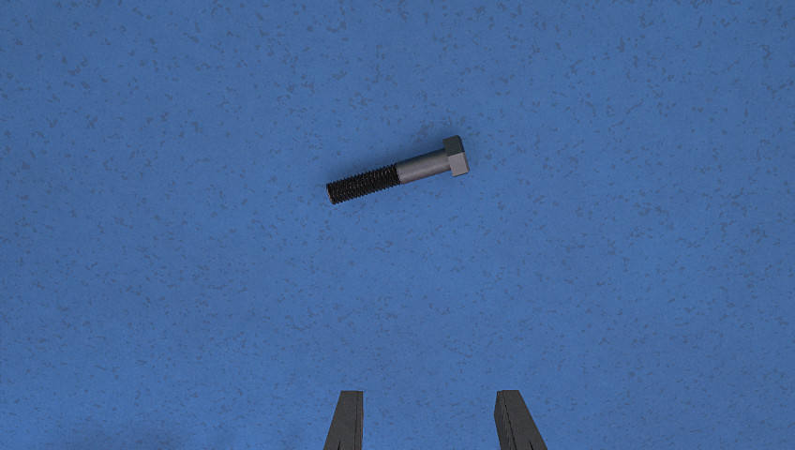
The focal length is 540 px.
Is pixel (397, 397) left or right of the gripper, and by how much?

left by 0.2 inches

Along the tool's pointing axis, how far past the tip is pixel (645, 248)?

5.1 inches

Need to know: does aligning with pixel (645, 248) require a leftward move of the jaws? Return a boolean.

false

